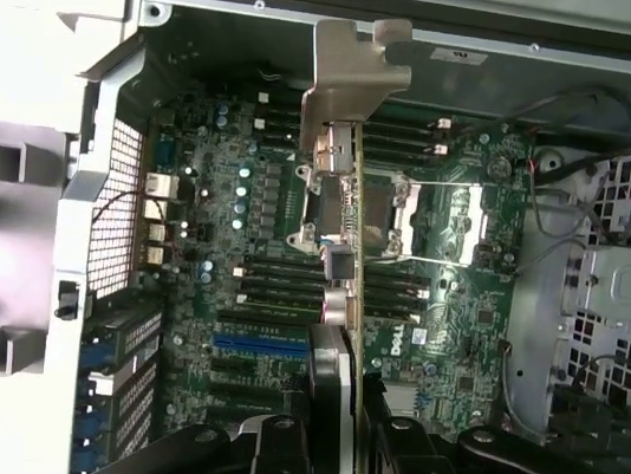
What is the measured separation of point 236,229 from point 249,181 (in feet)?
0.133

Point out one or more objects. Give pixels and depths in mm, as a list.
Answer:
- motherboard [225, 303]: 378 mm
- gpu [338, 316]: 152 mm

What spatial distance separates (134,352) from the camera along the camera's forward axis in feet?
0.995

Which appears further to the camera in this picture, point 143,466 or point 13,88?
point 13,88

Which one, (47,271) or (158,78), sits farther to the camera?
(47,271)

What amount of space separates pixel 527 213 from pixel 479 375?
0.469ft

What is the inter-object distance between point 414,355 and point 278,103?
0.768ft

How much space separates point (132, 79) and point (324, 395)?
0.196m

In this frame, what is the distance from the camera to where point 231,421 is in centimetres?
38.0

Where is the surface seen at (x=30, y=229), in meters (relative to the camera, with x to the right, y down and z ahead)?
(-0.239, -0.006, 0.383)

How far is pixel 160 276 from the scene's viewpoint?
1.209ft

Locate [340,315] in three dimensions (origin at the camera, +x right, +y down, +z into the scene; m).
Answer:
(0.008, 0.026, 0.152)

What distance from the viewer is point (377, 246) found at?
0.382 meters

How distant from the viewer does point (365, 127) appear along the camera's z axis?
1.242ft

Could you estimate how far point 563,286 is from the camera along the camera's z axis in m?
0.411

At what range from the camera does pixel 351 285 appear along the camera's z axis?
14.7 cm

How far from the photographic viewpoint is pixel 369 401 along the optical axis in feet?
0.429

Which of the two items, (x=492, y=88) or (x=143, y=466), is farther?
(x=492, y=88)
